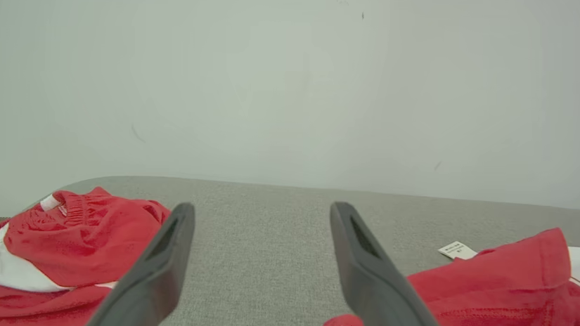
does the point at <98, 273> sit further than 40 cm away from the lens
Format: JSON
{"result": false}
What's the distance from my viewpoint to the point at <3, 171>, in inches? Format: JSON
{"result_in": 24.0}
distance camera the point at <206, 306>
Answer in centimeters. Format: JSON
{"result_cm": 24.6}
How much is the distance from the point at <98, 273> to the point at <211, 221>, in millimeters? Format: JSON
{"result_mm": 138}
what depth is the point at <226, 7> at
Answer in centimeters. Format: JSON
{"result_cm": 54.2}
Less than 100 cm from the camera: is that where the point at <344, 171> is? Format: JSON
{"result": true}
